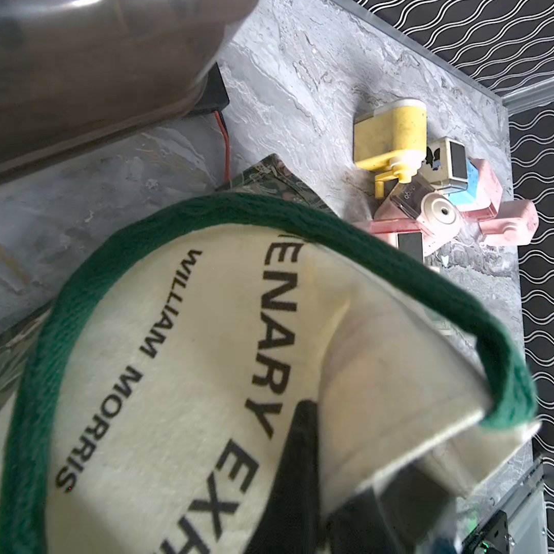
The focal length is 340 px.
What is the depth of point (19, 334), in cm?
20.5
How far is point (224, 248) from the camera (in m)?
0.139
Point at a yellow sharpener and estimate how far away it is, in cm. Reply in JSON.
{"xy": [390, 129], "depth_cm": 39.4}
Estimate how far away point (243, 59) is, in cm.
33.6
